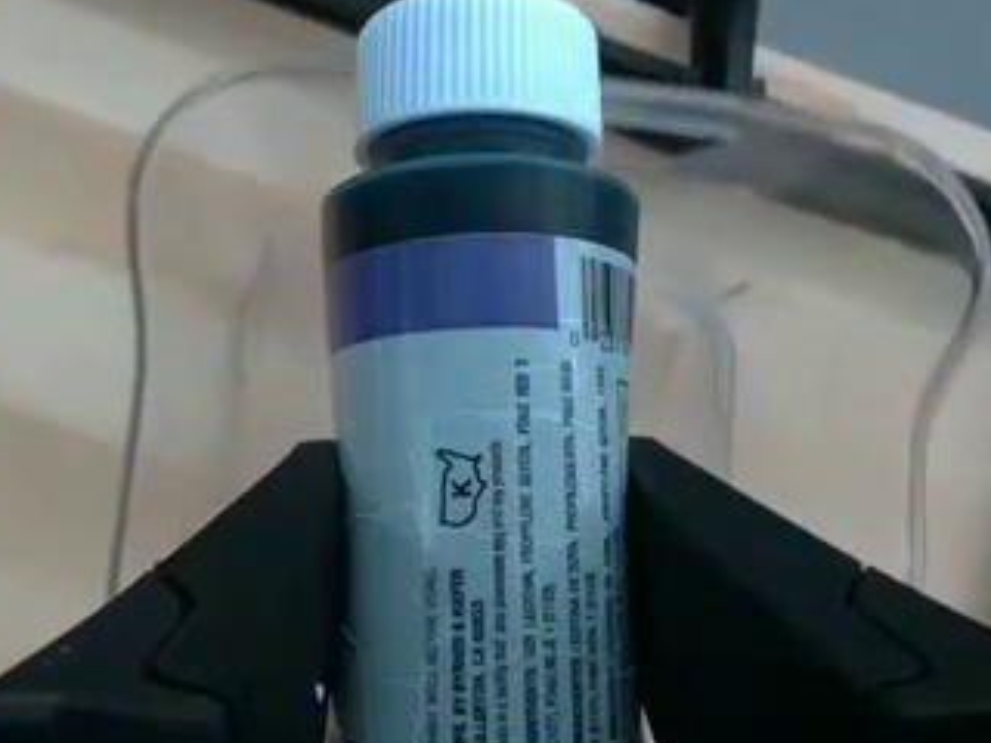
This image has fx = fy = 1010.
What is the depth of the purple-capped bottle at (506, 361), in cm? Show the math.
Actual span ~ 2.8 cm
Endpoints: (332, 367), (629, 358)
Span in the image = sqrt((629 - 332)**2 + (367 - 358)**2) = 297 px
Distance = focal length * actual span / span in the image = 1010 * 2.8 / 297 = 9.5 cm
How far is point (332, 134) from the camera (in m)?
0.305
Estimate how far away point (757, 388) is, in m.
0.301
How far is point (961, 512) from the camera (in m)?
0.299
